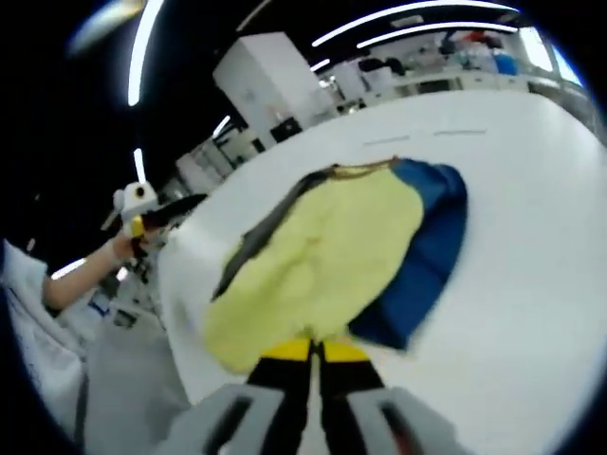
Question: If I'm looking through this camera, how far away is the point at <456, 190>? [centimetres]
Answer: 15.5 cm

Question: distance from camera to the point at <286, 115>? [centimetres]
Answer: 237.5 cm

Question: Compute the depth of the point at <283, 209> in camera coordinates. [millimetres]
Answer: 336 mm

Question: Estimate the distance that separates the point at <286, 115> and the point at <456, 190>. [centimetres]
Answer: 289.6 cm

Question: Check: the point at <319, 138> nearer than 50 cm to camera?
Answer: no

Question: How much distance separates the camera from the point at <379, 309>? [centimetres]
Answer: 13.3 cm

